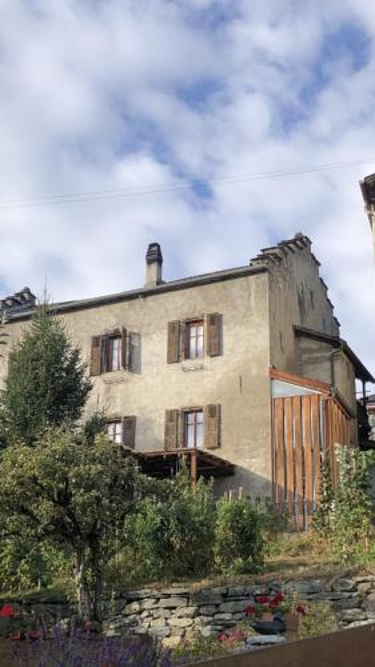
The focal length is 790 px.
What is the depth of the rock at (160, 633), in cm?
1241.4
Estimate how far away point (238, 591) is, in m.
12.523
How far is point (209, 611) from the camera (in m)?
12.469
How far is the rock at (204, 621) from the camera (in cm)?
1241.4
